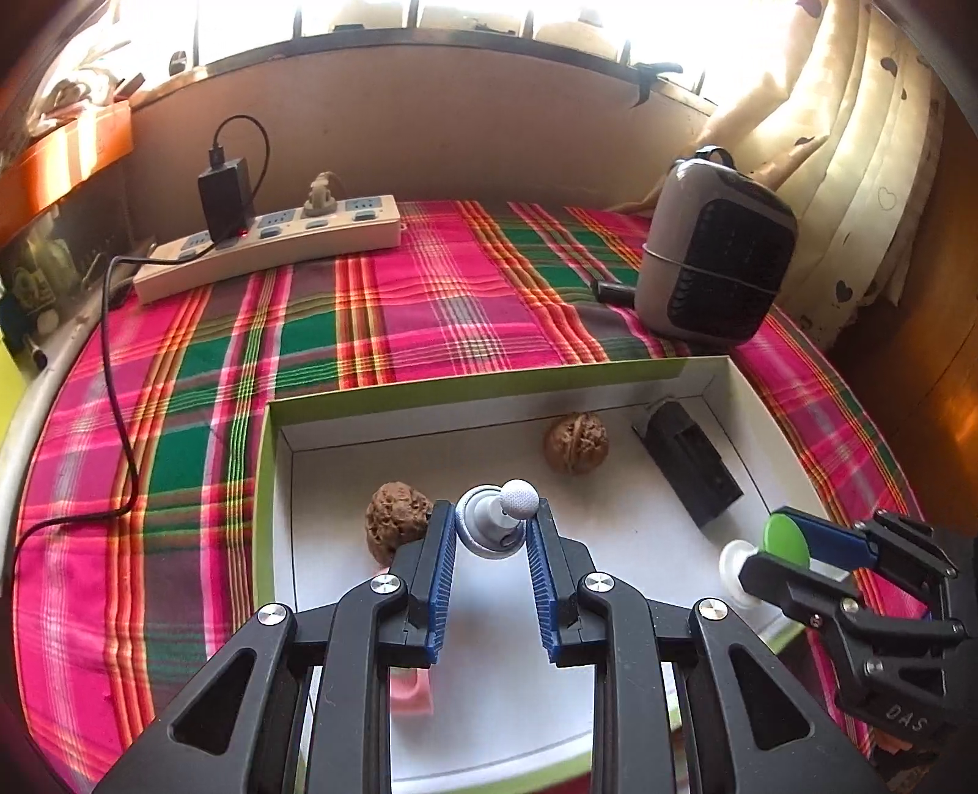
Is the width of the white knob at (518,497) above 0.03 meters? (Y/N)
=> N
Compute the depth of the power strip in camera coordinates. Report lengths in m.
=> 0.260
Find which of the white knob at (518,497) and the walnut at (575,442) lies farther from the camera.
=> walnut
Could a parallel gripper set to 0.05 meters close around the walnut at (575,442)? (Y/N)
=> Y
